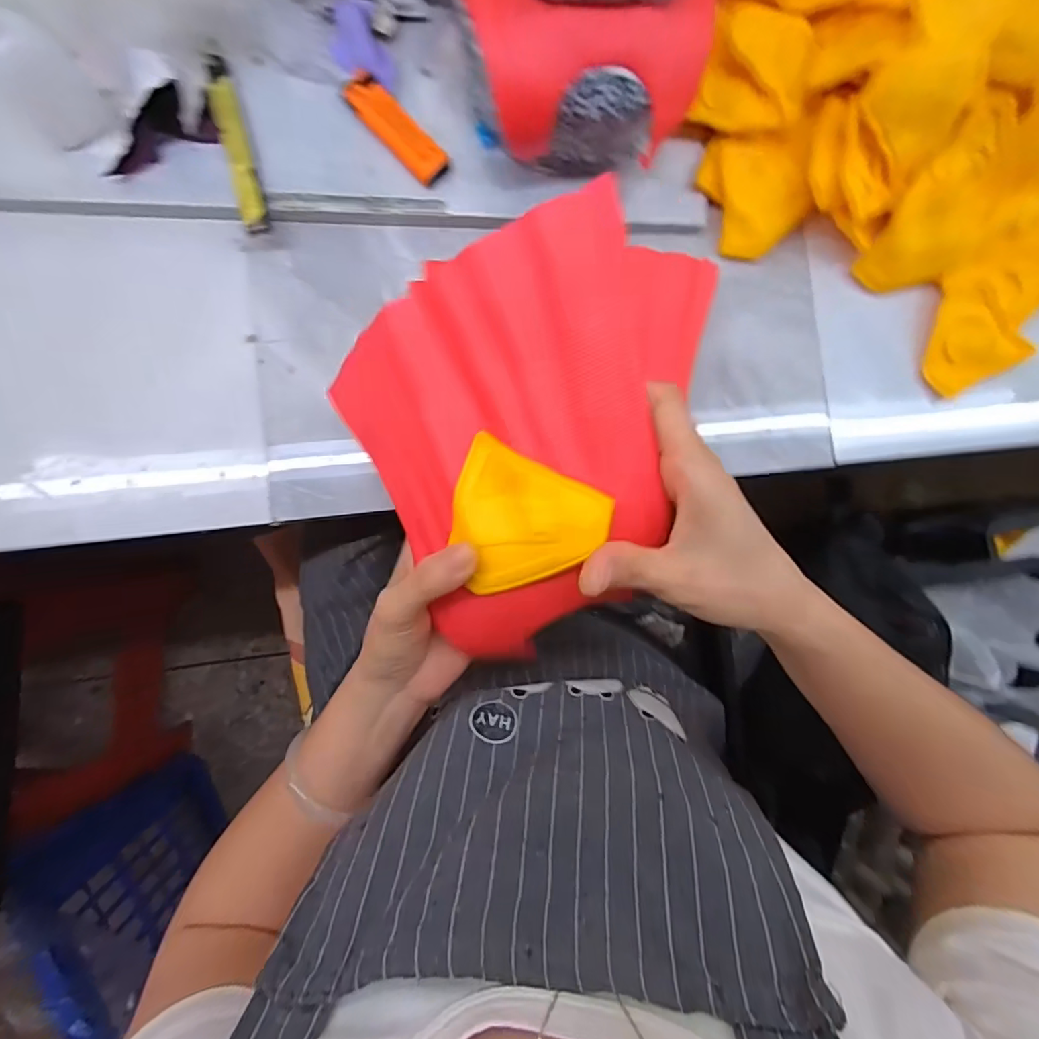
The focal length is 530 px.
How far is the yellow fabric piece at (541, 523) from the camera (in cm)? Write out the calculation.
Edge pixels: (452, 509), (614, 509)
Real size across the line of sight ≈ 7.6 cm
Apparent size = 614 − 452 = 162 px
Distance = focal length × real size ÷ apparent size = 530 × 7.6 ÷ 162 = 24.9 cm
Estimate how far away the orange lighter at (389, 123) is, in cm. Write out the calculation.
Edge pixels: (349, 79), (440, 177)
Real size across the line of sight ≈ 8.8 cm
Apparent size = √((440 − 349)² + (177 − 79)²) = 134 px
Distance = focal length × real size ÷ apparent size = 530 × 8.8 ÷ 134 = 34.8 cm
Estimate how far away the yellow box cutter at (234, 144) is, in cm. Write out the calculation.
Edge pixels: (211, 56), (260, 233)
Real size across the line of sight ≈ 11.7 cm
Apparent size = √((260 − 211)² + (233 − 56)²) = 184 px
Distance = focal length × real size ÷ apparent size = 530 × 11.7 ÷ 184 = 33.7 cm
